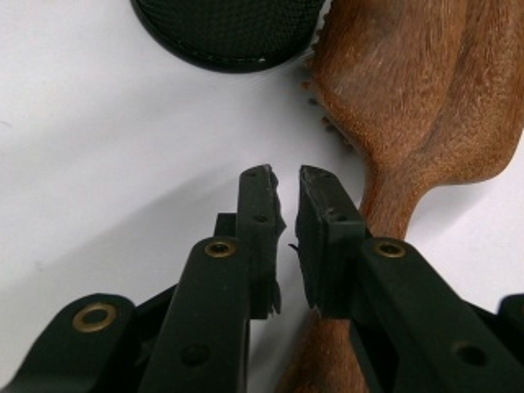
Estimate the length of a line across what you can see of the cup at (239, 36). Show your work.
Real size: about 6.4 cm
Endpoints: (153, 36), (310, 36)
Apparent size = 310 - 153 = 157 px
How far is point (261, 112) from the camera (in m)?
0.14
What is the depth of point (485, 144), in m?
0.12
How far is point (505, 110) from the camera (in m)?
0.12
